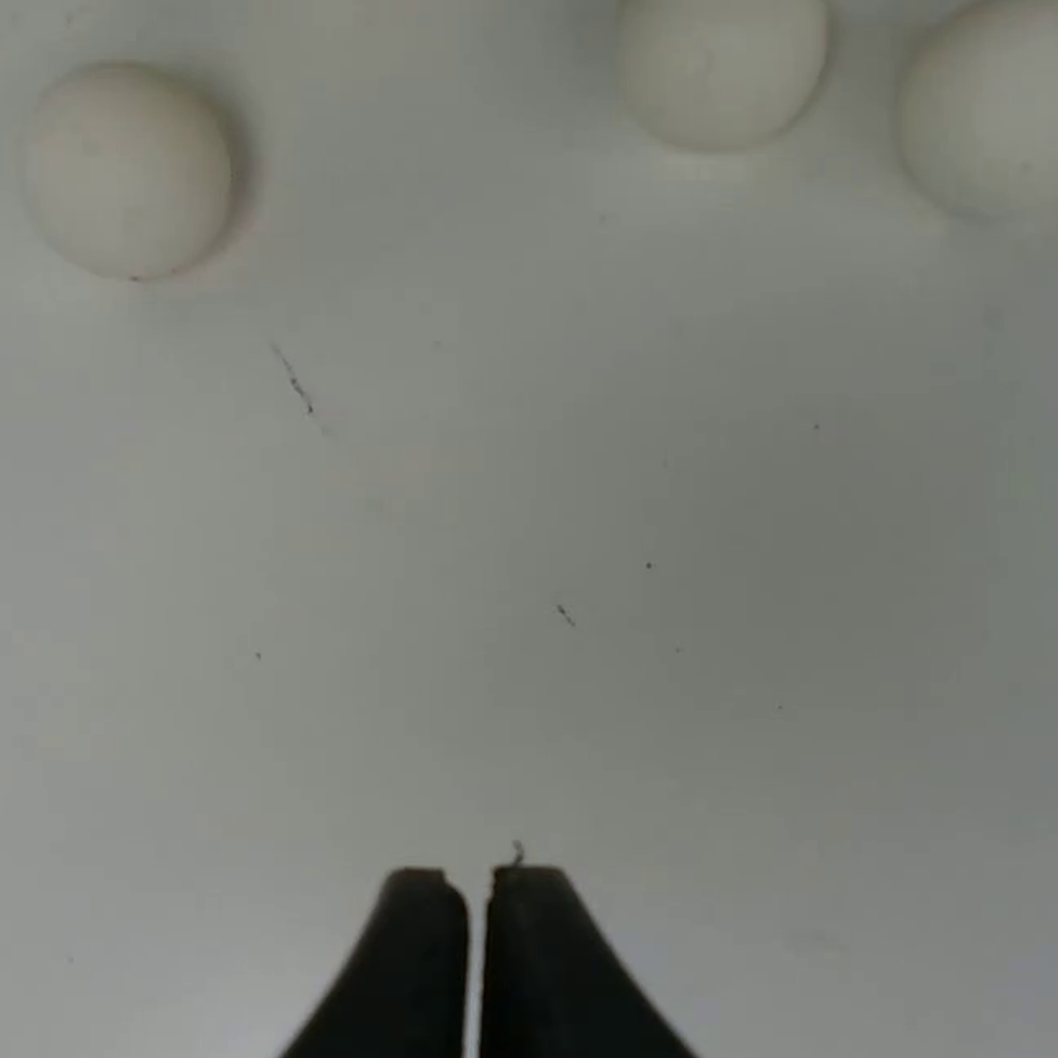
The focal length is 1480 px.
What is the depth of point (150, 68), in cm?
31.1
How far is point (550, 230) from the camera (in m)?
0.30
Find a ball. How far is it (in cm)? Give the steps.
Pixel: (128, 169)
Endpoints: (128, 63), (128, 278)
Size in the image = 278 - 63 = 215 px
Physical size ~ 3.9 cm
Depth = focal length * physical size / size in the image = 1480 * 3.9 / 215 = 26.8 cm
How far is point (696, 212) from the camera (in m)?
0.30
